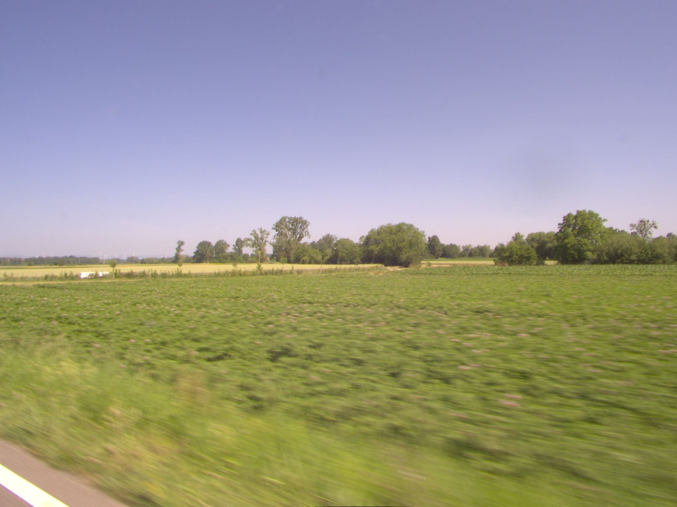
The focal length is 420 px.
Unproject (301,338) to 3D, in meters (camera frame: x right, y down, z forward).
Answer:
(-0.76, 1.70, 8.63)

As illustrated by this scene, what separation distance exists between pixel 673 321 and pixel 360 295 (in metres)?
13.8

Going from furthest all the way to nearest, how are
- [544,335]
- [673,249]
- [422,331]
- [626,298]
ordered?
[673,249] → [626,298] → [422,331] → [544,335]

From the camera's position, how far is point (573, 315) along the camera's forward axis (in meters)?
13.5

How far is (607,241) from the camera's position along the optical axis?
239ft

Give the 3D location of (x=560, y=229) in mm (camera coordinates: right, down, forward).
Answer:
(42741, -4473, 77819)

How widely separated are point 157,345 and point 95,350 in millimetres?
988

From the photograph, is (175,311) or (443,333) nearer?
(443,333)

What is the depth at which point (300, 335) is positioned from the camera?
31.9 ft

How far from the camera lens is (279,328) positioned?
9883mm

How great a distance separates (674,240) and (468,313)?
76.5m

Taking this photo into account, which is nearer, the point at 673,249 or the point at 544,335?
the point at 544,335

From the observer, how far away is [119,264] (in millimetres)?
60787

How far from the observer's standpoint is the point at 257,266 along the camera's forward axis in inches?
2969

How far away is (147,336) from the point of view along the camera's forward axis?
30.5ft

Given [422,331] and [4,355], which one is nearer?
[4,355]

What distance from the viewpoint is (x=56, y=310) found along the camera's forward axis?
14558 millimetres

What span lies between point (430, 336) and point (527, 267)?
64194mm

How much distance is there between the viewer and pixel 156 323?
11281 millimetres

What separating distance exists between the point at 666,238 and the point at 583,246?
13535 millimetres

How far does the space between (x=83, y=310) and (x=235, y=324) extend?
6.72 m

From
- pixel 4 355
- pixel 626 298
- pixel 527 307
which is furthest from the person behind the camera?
pixel 626 298

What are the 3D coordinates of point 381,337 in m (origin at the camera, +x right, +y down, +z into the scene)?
(0.91, 1.69, 8.61)
